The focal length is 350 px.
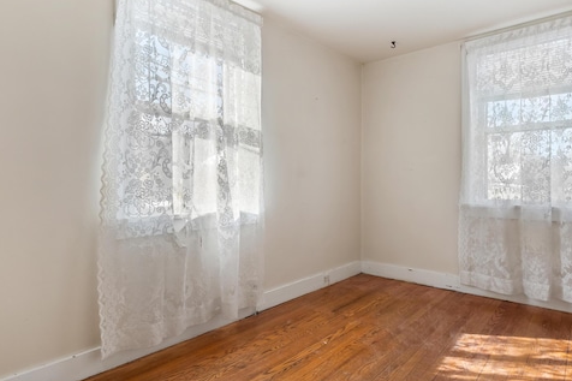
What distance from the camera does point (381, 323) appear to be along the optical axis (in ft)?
8.61

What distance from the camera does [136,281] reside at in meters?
2.08

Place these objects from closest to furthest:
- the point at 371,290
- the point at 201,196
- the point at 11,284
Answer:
1. the point at 11,284
2. the point at 201,196
3. the point at 371,290

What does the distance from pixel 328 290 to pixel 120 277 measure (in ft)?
6.76

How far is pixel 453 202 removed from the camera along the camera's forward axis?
3.37 m

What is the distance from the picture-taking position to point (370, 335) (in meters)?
2.43

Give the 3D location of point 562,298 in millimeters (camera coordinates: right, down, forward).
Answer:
(2264, 882, 2731)

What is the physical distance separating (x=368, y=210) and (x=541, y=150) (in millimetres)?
1802

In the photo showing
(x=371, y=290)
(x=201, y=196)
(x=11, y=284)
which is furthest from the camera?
(x=371, y=290)

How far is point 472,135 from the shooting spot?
3139 millimetres

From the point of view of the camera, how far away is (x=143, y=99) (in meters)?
2.09

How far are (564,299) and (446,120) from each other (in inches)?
72.6

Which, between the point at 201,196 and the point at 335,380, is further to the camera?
the point at 201,196

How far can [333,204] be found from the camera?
371 centimetres

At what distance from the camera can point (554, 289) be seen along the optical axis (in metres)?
2.81

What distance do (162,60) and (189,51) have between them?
0.22 metres

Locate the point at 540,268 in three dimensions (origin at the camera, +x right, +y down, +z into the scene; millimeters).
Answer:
(2150, 659, 2832)

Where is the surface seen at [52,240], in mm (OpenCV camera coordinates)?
(-1212, 262, 1867)

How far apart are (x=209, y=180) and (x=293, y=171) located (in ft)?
3.39

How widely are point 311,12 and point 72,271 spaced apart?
2.52 meters

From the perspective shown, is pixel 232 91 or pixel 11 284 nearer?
pixel 11 284

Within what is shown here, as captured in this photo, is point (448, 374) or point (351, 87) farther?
point (351, 87)

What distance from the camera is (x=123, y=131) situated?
2006 millimetres
